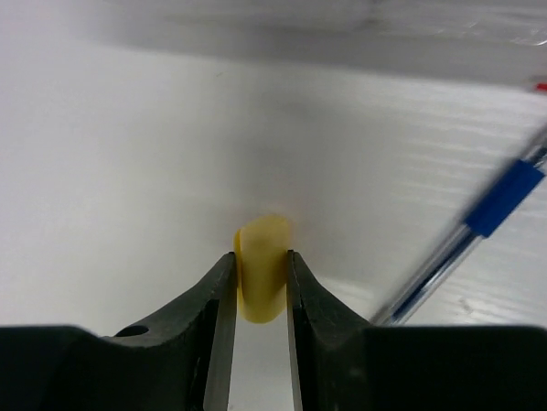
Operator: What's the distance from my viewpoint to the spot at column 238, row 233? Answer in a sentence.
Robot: In camera coordinates, the spot at column 238, row 233 has a depth of 14.1 cm.
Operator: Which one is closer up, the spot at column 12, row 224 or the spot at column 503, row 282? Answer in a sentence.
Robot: Of the spot at column 503, row 282 and the spot at column 12, row 224, the one nearer the lens is the spot at column 503, row 282.
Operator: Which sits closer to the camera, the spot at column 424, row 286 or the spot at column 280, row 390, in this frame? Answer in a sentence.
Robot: Looking at the spot at column 424, row 286 and the spot at column 280, row 390, the camera sits closer to the spot at column 424, row 286.
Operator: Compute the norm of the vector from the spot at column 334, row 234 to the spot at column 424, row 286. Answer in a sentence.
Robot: A straight line from the spot at column 334, row 234 to the spot at column 424, row 286 would be 4.3 cm long.
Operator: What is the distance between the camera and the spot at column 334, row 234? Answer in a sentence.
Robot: From the lens, the spot at column 334, row 234 is about 15.3 cm away.
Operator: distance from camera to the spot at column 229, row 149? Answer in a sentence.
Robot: The distance from the camera to the spot at column 229, row 149 is 15.5 cm.
